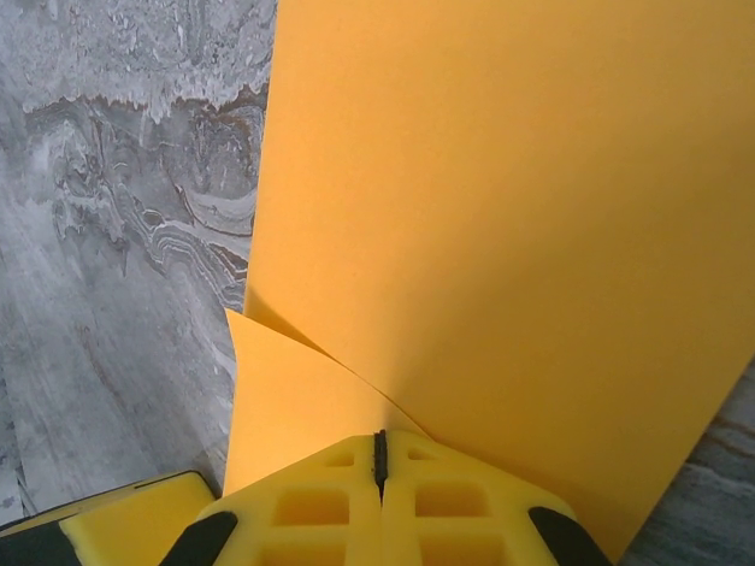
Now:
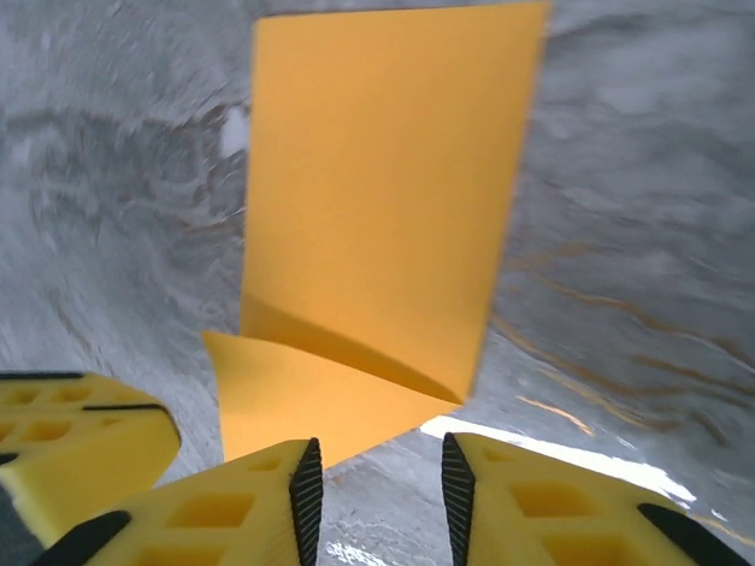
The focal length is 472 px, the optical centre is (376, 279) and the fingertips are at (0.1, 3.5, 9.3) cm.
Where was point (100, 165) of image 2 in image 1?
[123, 172]
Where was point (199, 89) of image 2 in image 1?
[254, 40]
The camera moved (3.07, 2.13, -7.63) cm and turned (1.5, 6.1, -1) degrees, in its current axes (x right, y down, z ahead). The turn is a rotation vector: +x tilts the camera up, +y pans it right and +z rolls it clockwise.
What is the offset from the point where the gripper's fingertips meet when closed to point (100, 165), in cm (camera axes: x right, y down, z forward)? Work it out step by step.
Match in image 1: (123, 172)
Lens distortion: small
Corrected for the turn = (123, 172) rotated by (-1.5, -6.1, 1) degrees = (58, 173)
Parallax in x = 58 − 100 = -42 px
Pixels from centre = 58 − 376 = -318 px
Depth = (focal length × move right − pixels from centre × move ahead) ÷ parallax = (472 × 3.07 − (-318) × (-7.63)) ÷ (-42) = (1449.04 − 2426.34) ÷ (-42) = -977.3 ÷ (-42) = 23.3 cm
Right of the camera ≈ -13.8 cm
Down from the camera ≈ -5.7 cm
Offset = (right, down, depth) − fingertips = (-13.8, -5.7, 23.3) − (0.1, 3.5, 9.3) = (-13.9, -9.2, 14.0) cm
Between the fingers? no
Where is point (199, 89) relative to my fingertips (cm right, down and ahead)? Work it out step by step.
Match in image 1: (254, 40)
Lens distortion: small
Corrected for the turn = (254, 40) rotated by (-1.5, -6.1, 1) degrees = (205, 45)
Parallax in y = 45 − 89 = -44 px
Pixels from centre = 45 − 279 = -234 px
Depth = (focal length × move down − pixels from centre × move ahead) ÷ parallax = (472 × 2.13 − (-234) × (-7.63)) ÷ (-44) = (1005.36 − 1785.42) ÷ (-44) = -780.06 ÷ (-44) = 17.7 cm
Right of the camera = (x − centre x) × depth ÷ focal length = (199 − 376) × 17.7 ÷ 472 = -6.6 cm
Down from the camera = (y − centre y) × depth ÷ focal length = (89 − 279) × 17.7 ÷ 472 = -7.1 cm
Offset = (right, down, depth) − fingertips = (-6.6, -7.1, 17.7) − (0.1, 3.5, 9.3) = (-6.7, -10.6, 8.4) cm
Between the fingers? no
